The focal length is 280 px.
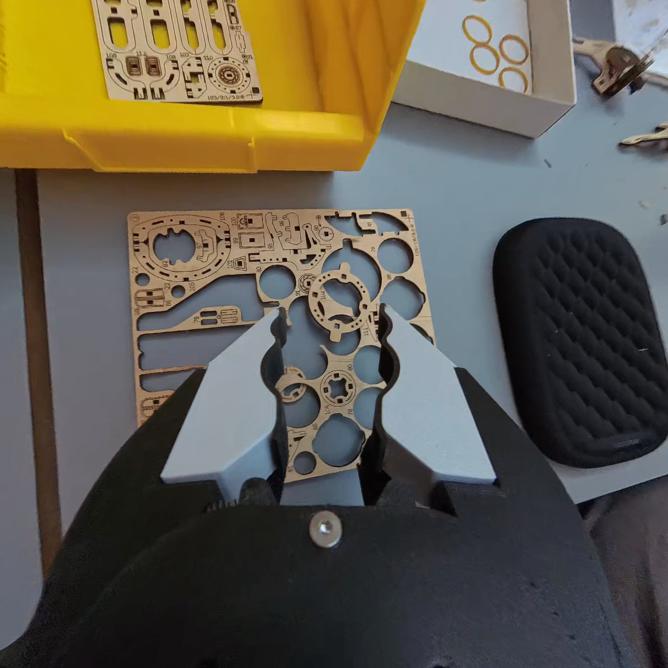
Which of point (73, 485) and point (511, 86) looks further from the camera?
point (511, 86)

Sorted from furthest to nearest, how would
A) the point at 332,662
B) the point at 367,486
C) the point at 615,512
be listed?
the point at 615,512, the point at 367,486, the point at 332,662

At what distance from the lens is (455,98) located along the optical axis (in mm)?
206

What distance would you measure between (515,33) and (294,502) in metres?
0.419

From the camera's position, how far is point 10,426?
5.86 inches

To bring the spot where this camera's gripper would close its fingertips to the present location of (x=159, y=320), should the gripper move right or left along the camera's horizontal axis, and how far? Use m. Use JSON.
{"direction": "left", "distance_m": 0.100}

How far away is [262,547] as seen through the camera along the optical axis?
1.89 inches

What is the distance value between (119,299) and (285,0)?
0.240 metres

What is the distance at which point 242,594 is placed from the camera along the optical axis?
43mm

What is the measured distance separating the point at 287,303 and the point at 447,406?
0.392 feet

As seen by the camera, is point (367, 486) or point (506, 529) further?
point (367, 486)

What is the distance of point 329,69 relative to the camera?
17.9 cm

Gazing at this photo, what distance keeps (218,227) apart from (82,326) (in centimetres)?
9.3

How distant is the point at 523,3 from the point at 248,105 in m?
0.286

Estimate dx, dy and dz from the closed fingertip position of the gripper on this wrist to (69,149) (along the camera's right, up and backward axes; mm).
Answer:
(-118, 69, 27)

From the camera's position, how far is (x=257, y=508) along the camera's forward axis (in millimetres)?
53

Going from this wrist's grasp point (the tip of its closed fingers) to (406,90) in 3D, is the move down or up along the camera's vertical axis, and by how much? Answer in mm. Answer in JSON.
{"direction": "up", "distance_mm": 162}

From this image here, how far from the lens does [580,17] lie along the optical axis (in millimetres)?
273

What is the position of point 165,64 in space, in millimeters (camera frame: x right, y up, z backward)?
(-105, 169, -175)

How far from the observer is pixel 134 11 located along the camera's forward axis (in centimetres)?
17.5

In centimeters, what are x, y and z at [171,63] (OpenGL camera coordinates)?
(-10.2, 17.0, -17.6)

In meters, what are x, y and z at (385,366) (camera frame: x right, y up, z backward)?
(0.019, -0.012, -0.106)

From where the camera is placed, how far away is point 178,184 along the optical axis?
17.3 cm

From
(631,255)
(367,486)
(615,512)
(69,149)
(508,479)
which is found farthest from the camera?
(615,512)

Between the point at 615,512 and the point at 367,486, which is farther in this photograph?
the point at 615,512

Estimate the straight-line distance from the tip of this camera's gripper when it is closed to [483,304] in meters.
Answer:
0.125
